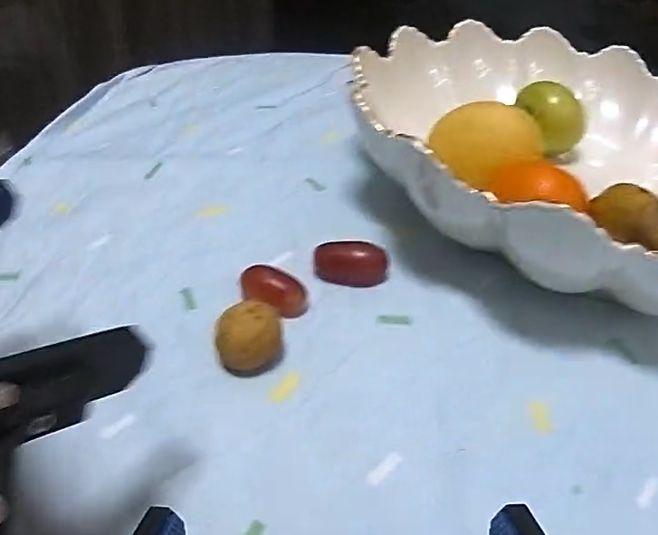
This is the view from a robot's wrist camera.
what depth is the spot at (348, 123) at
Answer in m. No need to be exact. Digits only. 0.38
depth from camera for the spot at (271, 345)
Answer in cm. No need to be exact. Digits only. 20
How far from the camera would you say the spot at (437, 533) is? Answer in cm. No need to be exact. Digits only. 15
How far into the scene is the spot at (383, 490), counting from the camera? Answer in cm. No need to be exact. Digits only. 17
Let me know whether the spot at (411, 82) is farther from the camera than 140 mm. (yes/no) yes
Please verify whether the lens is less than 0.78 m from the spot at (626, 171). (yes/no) yes
